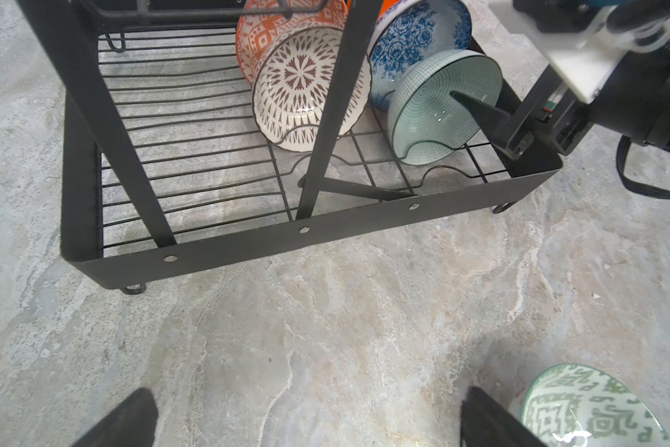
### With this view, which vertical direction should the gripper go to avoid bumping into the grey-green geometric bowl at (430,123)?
down

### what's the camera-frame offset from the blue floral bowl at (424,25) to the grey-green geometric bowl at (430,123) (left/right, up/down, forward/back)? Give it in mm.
5 millimeters to the right, 103 millimeters down and 3 millimeters back

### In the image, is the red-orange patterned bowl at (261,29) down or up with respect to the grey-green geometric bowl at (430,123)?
up

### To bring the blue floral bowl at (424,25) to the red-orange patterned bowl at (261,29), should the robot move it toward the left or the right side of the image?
left

